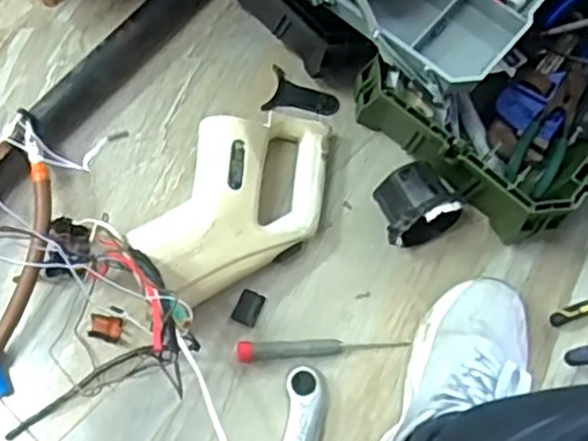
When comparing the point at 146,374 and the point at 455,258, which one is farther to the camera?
the point at 455,258

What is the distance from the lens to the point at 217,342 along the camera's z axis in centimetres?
71.9

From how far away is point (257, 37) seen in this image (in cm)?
81.5

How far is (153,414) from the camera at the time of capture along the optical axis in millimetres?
698

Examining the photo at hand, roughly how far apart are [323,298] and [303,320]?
1.20 inches

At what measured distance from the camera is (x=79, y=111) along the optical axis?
0.75m

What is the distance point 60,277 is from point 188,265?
0.15m

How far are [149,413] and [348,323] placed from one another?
216mm

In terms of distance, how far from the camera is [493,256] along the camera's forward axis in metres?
0.78

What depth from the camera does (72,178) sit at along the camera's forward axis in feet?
2.45

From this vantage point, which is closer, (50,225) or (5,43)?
(50,225)

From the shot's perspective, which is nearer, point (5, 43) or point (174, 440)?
point (174, 440)

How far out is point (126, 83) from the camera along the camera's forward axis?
2.548ft

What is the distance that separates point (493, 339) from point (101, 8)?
21.67 inches

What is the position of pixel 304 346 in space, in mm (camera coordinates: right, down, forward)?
(10, 122, 709)

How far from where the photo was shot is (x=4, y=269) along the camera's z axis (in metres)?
0.72

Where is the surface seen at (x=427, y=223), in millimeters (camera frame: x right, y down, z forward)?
(128, 3, 709)

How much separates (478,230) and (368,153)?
0.14 meters

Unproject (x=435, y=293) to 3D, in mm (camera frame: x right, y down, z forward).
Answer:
(144, 74, 755)

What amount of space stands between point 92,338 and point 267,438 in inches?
7.74

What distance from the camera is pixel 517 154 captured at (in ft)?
2.50
